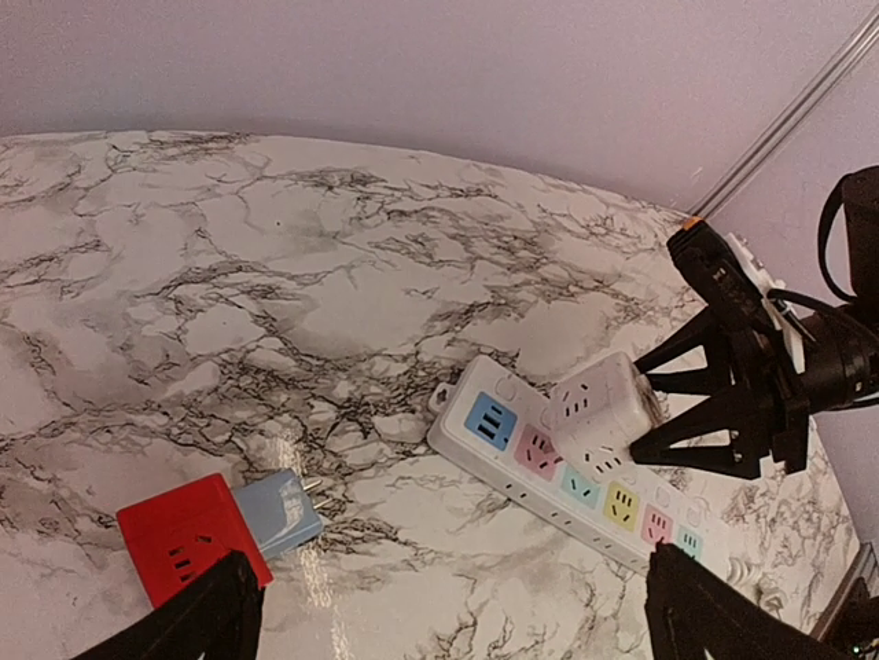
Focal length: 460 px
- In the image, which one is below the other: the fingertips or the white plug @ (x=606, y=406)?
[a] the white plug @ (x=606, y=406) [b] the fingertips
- [b]
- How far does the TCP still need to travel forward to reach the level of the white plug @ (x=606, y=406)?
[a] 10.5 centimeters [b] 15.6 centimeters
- [b]
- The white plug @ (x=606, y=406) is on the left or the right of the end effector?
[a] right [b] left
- [a]
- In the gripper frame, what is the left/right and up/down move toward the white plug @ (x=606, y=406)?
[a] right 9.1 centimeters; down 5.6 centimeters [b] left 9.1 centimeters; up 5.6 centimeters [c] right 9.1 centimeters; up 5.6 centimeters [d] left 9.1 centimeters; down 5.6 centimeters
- [a]
